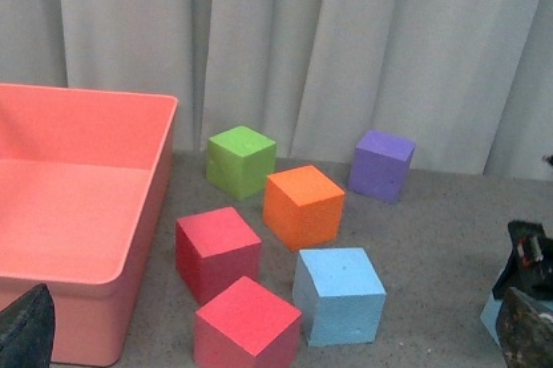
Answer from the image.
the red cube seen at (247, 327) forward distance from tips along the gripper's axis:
21.8 cm
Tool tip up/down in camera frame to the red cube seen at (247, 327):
Down
